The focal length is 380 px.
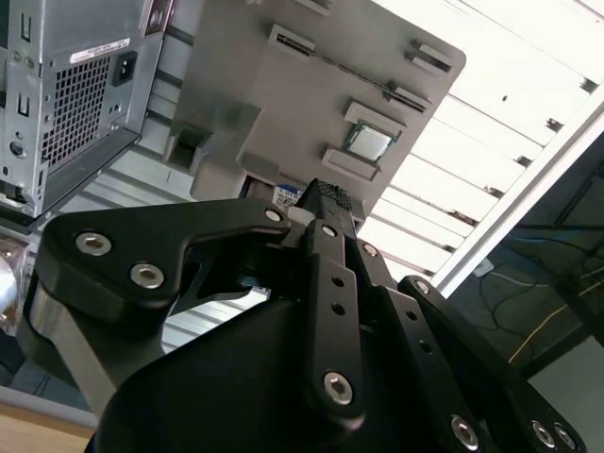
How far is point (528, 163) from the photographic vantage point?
369 millimetres

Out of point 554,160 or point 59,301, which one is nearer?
point 59,301

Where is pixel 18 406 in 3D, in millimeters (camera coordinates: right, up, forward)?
(-648, -419, 850)

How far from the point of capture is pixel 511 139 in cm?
35.7

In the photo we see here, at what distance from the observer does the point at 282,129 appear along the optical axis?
1.154 ft

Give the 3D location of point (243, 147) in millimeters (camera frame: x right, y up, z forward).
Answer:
(-41, 54, 265)

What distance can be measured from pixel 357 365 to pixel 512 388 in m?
0.048

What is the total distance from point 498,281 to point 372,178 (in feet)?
4.456

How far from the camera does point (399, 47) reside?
1.020 ft

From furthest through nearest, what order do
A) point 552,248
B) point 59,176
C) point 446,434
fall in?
1. point 552,248
2. point 59,176
3. point 446,434

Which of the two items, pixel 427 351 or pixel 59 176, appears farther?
pixel 59 176

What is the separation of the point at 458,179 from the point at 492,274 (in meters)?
1.258

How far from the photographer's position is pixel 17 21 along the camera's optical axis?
16.5 centimetres

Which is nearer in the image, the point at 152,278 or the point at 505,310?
the point at 152,278

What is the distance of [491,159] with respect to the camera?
36.8 centimetres

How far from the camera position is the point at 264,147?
362 mm

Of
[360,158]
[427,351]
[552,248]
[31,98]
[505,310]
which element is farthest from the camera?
[505,310]

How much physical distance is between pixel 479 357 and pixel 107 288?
0.304ft

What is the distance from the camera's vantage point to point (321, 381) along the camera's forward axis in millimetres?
65

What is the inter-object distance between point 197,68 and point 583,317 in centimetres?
150.3

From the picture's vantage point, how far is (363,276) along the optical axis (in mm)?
117

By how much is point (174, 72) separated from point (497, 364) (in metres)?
0.339

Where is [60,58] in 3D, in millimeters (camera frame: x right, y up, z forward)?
(-120, 83, 185)
